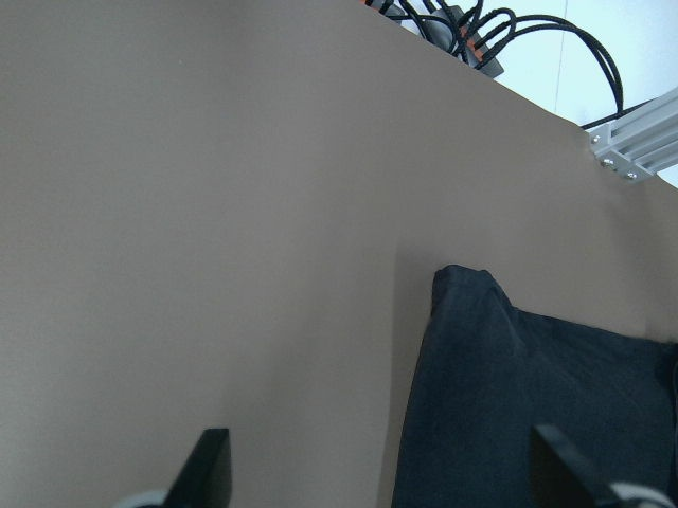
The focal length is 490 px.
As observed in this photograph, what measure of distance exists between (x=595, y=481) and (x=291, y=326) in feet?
0.755

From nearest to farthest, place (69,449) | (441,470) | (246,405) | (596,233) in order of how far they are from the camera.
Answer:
(69,449) → (246,405) → (441,470) → (596,233)

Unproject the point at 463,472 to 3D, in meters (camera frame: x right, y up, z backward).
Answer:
(0.084, -0.146, -0.333)

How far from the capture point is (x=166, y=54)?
1.139 ft

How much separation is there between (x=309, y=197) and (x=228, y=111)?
84mm

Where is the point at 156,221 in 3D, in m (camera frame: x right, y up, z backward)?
(-0.114, 0.022, -0.308)

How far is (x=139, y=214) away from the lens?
30.5 cm

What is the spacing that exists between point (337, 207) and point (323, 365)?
11.6 cm

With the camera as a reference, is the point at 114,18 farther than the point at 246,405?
Yes

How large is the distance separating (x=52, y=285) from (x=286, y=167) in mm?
168

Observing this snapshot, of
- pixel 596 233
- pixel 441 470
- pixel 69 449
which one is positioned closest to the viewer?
pixel 69 449

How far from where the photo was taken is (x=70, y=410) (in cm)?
25.7

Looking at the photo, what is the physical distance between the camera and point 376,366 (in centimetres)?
33.6

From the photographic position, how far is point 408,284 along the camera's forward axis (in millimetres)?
369

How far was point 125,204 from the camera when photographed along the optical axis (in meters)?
0.304

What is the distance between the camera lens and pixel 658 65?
28.81 inches

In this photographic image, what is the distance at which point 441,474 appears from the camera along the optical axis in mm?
326

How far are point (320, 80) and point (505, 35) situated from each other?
0.236 meters

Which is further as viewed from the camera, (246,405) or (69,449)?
(246,405)

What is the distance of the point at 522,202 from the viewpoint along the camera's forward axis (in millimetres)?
444

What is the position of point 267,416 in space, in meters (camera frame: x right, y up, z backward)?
(-0.043, -0.096, -0.296)

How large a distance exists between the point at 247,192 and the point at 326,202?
0.193 ft

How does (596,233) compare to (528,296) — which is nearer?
(528,296)
